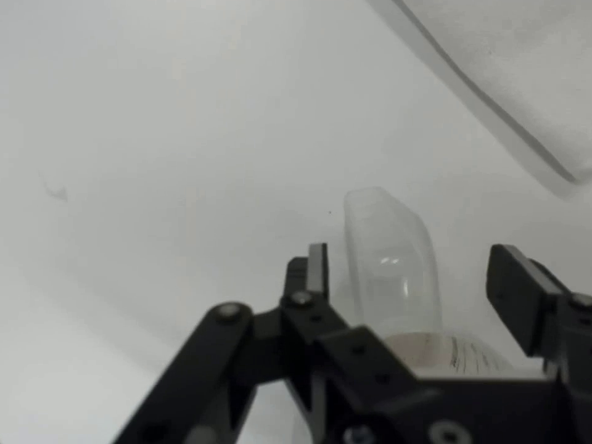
**How far away does point <214, 290> sit from the point where this was shot?**
Its depth is about 0.235 metres.

**Report the depth value at point <129, 398>.**
Somewhere near 0.248 metres.

**Find the distance between point <32, 250> and the camera.**
0.237 metres, roughly.

**For this image, determine the depth of point <125, 257>.**
Somewhere near 0.235 metres.

**Point <161, 104> is how far from the camera?**
Roughly 0.222 metres.

**Checking: how far is point <161, 104> from point <125, 257>?**
approx 0.078 metres

**Point <86, 378> — depth?**
Maybe 0.247 metres.

